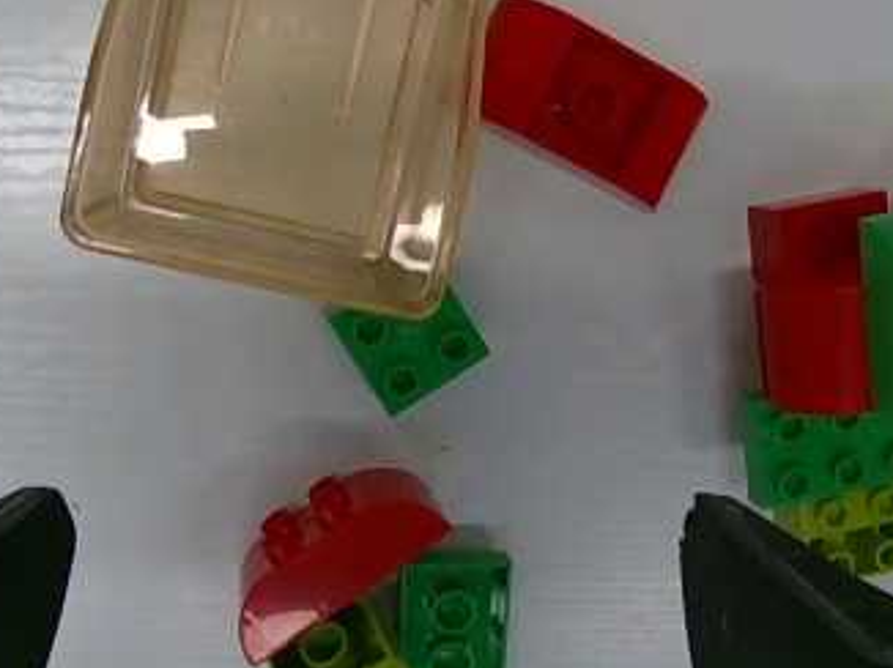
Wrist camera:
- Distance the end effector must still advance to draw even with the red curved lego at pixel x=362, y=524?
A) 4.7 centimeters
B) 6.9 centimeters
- B
